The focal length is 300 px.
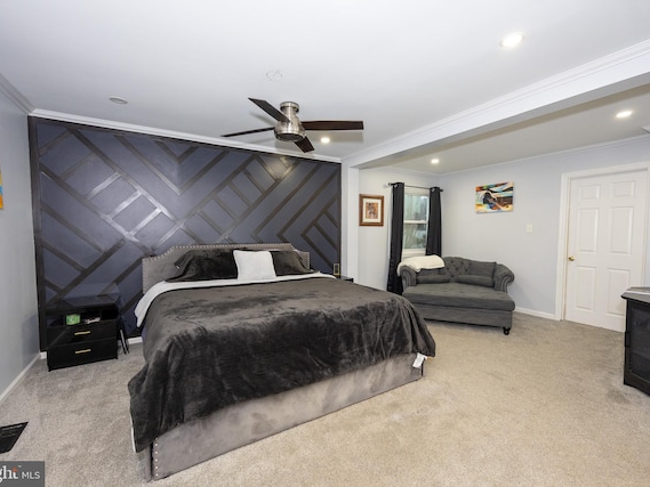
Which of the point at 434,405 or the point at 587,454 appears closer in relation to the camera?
the point at 587,454

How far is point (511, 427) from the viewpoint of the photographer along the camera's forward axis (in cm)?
201

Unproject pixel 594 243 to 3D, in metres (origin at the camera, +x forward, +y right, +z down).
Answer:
(4.08, 3.68, 0.00)

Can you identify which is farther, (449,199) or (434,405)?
(449,199)

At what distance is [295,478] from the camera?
162cm

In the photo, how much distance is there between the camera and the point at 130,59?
218 centimetres

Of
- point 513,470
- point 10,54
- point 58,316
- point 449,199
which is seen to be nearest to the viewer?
point 513,470

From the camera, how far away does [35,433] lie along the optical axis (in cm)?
198

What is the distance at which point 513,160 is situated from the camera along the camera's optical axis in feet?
15.6

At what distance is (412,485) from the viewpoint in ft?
5.15

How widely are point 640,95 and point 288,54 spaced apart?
9.60 feet

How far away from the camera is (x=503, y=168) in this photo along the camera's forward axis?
195 inches

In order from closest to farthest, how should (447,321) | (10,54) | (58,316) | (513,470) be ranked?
1. (513,470)
2. (10,54)
3. (58,316)
4. (447,321)

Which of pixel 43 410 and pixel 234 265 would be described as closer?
pixel 43 410

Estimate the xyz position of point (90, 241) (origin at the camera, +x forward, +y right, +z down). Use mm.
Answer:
(3362, -2537, -25)

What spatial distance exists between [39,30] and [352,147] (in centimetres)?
315

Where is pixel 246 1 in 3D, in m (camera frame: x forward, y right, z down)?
(1.61, -0.41, -1.27)

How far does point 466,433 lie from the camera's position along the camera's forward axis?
195 cm

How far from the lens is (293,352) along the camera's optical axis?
2034 mm

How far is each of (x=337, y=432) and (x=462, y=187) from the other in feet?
16.1

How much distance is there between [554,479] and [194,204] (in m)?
4.05

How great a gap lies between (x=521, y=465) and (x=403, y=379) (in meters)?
1.01

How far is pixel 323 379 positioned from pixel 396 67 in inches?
90.7
